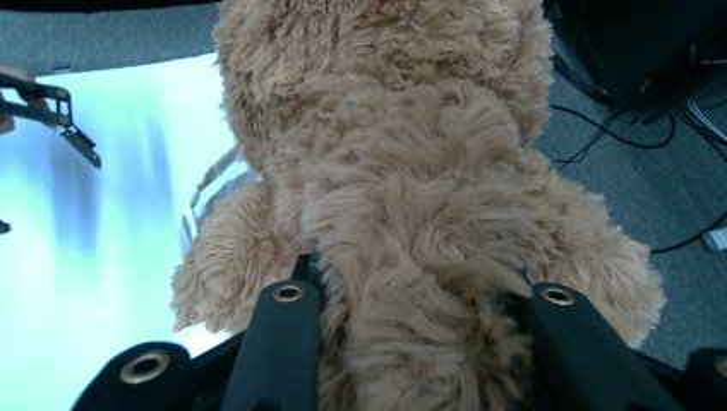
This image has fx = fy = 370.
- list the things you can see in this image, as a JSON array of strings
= ["furry plush toy", "black gripper fingers", "second black gripper or linkage at left", "bright white surface", "black cables", "grey carpet"]
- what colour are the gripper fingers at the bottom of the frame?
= The gripper fingers are black.
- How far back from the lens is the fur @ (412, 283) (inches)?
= 3.0
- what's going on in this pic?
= A black gripper is around a fluffy light brown plush toy, with a bright white surface on the left and cables on grey carpet on the right.
